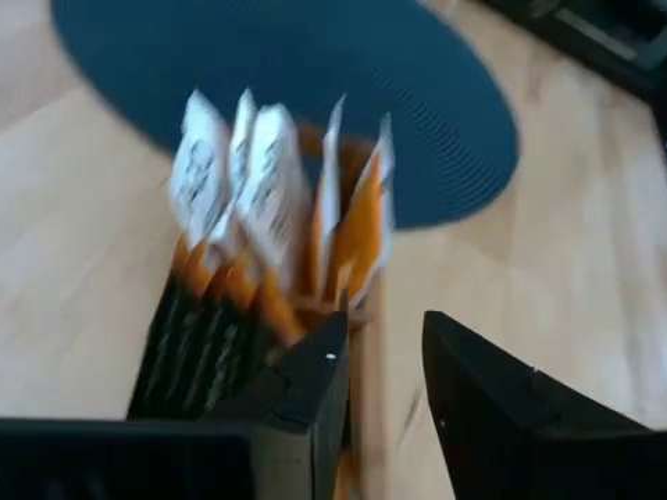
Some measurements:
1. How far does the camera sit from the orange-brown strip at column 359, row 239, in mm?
161 mm
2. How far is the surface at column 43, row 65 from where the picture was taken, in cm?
24.6 cm
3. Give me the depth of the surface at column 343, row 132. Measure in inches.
12.3 in
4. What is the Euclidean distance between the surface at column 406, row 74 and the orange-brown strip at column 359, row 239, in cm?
28.2 cm
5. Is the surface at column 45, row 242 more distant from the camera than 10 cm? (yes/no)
Yes
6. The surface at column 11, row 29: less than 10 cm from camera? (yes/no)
No
